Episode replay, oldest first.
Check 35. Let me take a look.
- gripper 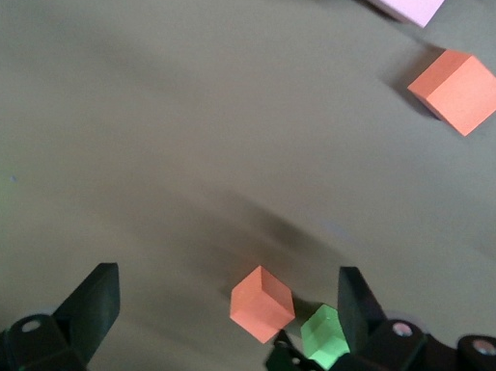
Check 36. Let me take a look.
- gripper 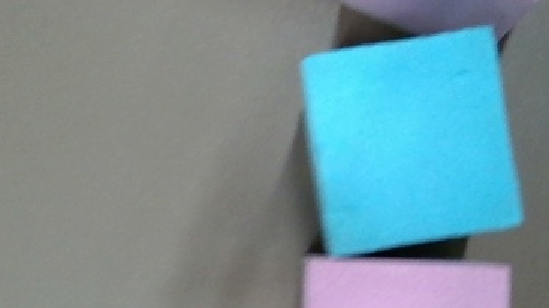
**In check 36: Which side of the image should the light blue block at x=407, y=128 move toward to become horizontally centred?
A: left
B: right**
A

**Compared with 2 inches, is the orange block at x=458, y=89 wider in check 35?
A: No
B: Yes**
B

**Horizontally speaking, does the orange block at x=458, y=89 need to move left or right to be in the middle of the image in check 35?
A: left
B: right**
A

